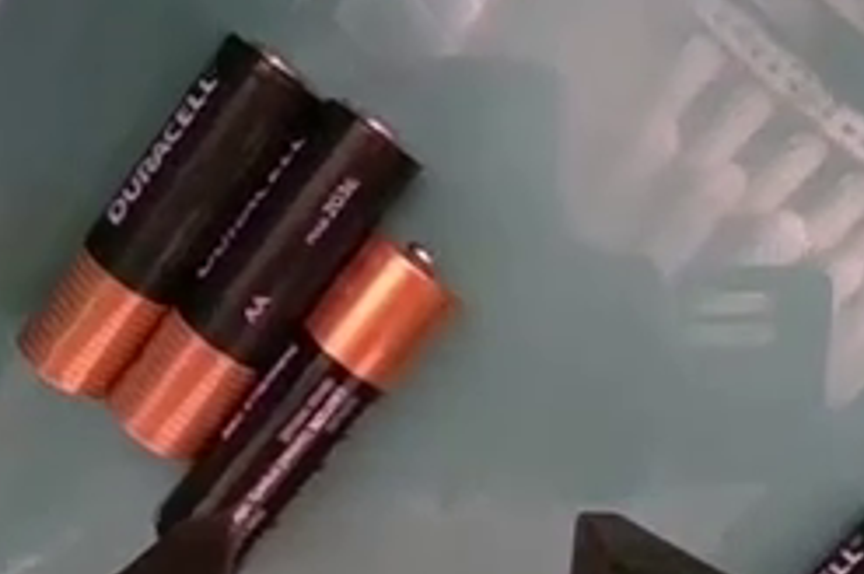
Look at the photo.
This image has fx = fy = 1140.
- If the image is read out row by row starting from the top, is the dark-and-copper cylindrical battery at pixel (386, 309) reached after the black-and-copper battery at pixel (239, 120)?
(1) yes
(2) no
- 1
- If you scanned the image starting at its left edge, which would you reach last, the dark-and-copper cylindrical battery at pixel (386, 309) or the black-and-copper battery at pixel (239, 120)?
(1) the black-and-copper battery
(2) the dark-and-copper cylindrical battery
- 2
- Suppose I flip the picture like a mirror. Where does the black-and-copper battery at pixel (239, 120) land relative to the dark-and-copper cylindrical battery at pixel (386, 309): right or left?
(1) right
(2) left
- 1
